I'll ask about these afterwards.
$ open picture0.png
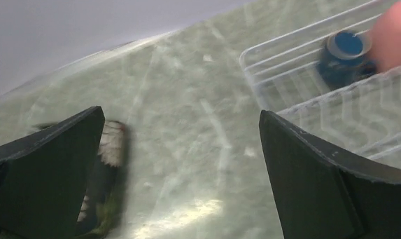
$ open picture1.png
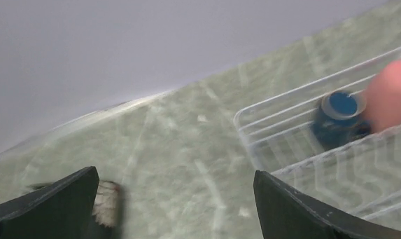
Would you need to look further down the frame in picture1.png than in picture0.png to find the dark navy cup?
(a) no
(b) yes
(b) yes
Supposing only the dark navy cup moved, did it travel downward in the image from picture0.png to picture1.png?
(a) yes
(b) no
(a) yes
